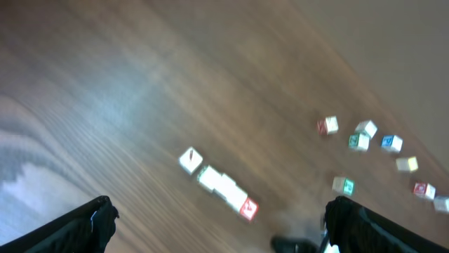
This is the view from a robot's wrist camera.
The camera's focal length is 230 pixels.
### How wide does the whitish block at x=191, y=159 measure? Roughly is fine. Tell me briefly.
Looks like 4cm.

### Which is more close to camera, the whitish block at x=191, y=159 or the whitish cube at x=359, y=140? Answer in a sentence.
Pretty sure it's the whitish block.

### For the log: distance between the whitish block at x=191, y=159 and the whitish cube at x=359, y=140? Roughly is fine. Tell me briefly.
Estimated: 39cm.

